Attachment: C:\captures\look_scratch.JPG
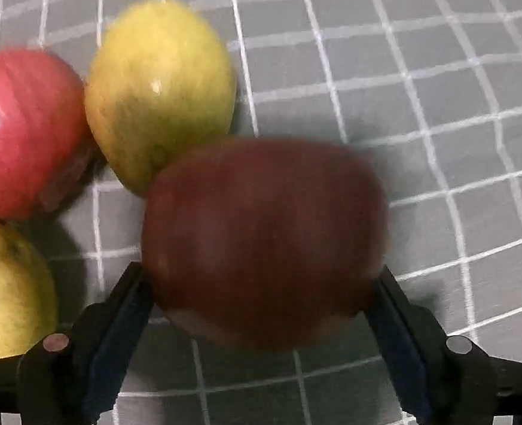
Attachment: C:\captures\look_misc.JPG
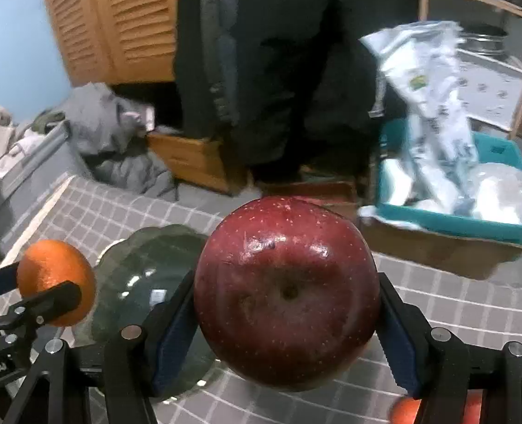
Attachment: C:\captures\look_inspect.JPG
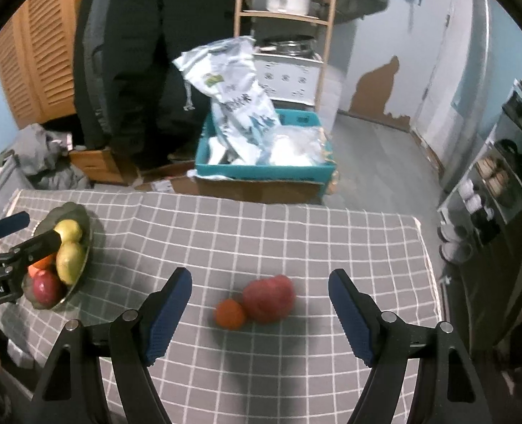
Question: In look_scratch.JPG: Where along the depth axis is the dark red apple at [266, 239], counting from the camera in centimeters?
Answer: Roughly 8.9 centimeters

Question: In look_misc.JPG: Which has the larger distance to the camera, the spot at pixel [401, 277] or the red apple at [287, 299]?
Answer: The spot at pixel [401, 277]

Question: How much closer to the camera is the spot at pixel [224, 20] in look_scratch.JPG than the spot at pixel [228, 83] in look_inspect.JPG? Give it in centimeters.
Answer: 31.6 centimeters

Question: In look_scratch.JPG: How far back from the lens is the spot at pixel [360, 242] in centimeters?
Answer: Roughly 9.6 centimeters

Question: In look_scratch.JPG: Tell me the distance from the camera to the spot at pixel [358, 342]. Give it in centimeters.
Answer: Roughly 14.7 centimeters

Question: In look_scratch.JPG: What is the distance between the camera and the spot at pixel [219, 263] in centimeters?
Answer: Roughly 9.2 centimeters

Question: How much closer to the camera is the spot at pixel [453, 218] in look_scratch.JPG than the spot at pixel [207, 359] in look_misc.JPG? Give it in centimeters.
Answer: 11.8 centimeters

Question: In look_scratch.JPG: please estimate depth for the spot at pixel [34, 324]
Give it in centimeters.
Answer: Roughly 11.0 centimeters

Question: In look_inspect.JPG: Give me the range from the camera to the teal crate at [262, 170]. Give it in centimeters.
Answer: Roughly 52.3 centimeters

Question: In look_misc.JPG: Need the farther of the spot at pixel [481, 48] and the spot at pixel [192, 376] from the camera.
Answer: The spot at pixel [481, 48]

